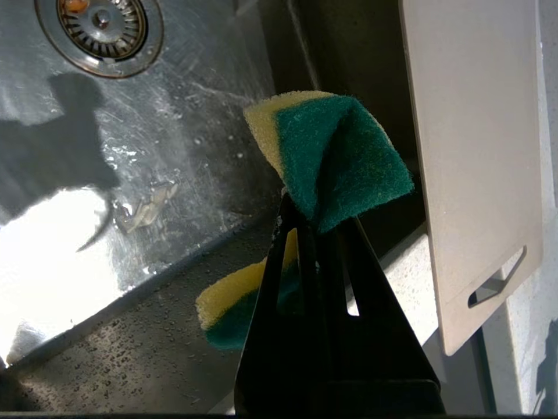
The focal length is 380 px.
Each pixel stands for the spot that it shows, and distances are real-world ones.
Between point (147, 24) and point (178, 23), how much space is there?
3.5 cm

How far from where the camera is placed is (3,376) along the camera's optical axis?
1.114 feet

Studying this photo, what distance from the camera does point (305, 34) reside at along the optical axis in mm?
513

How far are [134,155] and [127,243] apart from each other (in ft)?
0.31

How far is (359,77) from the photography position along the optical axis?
48.9cm

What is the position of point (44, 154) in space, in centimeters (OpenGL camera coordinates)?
(-22.2, 5.2, -35.8)

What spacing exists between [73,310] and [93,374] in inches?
3.08

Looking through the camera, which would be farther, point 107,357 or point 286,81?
point 286,81

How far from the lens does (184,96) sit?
1.431ft

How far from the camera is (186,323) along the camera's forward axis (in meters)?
0.36

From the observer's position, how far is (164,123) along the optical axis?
0.42 metres

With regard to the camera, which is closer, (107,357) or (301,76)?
(107,357)

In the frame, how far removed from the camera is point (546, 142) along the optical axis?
463 millimetres

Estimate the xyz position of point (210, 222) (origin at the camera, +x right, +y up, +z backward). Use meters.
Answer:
(-0.084, -0.016, -0.460)

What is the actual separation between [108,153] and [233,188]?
15.1 cm

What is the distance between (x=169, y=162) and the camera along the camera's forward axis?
42.8cm

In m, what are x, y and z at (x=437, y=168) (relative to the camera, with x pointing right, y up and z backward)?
(0.121, 0.031, -0.288)

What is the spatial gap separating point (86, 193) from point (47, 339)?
0.15 meters

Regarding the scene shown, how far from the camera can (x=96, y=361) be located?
1.115 ft

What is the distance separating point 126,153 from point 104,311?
0.17 meters

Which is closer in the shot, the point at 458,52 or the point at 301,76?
the point at 458,52
